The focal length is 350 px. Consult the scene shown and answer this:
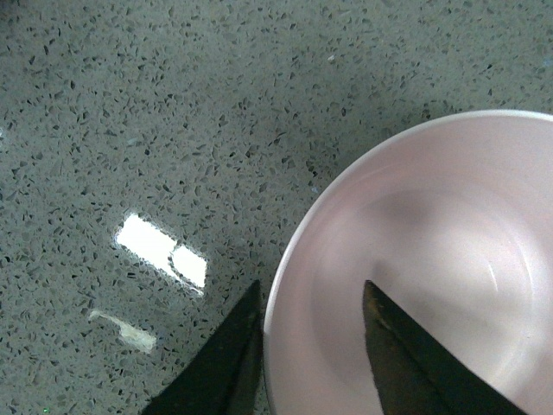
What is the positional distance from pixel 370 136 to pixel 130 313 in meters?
0.11

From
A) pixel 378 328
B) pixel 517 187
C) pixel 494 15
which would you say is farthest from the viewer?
pixel 494 15

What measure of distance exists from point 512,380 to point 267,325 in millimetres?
103

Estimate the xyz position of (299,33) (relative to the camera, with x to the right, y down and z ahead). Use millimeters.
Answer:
(8, -67, 128)

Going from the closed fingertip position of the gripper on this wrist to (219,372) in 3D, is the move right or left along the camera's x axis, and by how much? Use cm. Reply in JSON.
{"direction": "left", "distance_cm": 1.9}

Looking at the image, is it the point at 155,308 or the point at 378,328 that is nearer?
the point at 378,328

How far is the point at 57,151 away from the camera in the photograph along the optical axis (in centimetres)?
12.5

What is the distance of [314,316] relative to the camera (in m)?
0.12

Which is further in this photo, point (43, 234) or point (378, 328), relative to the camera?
point (43, 234)

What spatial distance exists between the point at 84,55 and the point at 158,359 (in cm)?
11.5

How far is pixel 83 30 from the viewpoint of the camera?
0.13 metres

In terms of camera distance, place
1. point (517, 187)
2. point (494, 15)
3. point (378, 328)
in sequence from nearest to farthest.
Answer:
1. point (378, 328)
2. point (517, 187)
3. point (494, 15)

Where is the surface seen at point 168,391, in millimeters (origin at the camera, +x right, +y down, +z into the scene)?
(-19, 32, 61)

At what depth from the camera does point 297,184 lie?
0.417ft

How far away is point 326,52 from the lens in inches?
5.06

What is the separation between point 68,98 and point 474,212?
155mm

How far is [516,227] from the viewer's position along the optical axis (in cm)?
12.2

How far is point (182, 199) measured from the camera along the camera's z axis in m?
0.13

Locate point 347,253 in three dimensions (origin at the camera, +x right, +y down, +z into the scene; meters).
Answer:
(0.025, 0.015, 0.124)

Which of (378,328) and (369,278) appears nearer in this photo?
(378,328)

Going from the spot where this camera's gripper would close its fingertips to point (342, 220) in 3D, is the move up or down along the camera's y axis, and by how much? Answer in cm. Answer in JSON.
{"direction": "up", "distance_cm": 1.9}

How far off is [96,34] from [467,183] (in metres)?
0.14

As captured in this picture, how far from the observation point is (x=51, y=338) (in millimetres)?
123

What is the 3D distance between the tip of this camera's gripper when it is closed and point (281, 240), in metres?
0.03

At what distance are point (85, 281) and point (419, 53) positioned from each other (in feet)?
0.49

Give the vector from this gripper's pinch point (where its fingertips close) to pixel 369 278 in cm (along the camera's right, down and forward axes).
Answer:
(2.5, 0.2, 2.4)

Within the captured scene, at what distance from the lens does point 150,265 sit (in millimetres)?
125
